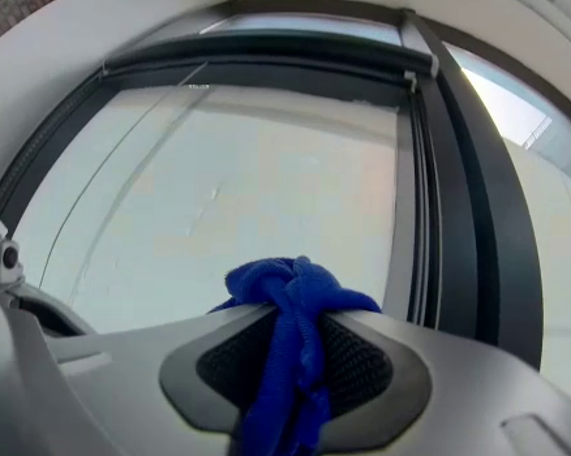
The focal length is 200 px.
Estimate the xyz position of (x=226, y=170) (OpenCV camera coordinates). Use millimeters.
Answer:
(-87, -83, 273)

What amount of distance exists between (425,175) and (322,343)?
0.585 ft

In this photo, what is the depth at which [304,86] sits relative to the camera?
0.998ft

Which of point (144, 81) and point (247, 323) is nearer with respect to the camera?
point (247, 323)

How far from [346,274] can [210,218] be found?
177 mm

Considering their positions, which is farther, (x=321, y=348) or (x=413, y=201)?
(x=413, y=201)

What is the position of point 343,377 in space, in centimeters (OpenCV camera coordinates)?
(2.7, 7.4, 8.3)

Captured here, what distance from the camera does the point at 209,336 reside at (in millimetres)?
72

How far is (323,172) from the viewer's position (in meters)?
0.257

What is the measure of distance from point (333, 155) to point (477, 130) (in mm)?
191

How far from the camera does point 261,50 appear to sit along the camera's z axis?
261mm

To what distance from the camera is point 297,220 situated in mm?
233

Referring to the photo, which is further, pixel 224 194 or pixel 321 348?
pixel 224 194

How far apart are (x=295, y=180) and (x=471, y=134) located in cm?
22.0

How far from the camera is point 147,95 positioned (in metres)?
0.405

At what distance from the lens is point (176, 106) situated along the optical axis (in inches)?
14.14

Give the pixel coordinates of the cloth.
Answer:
(287, 403)

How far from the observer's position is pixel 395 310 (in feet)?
0.520
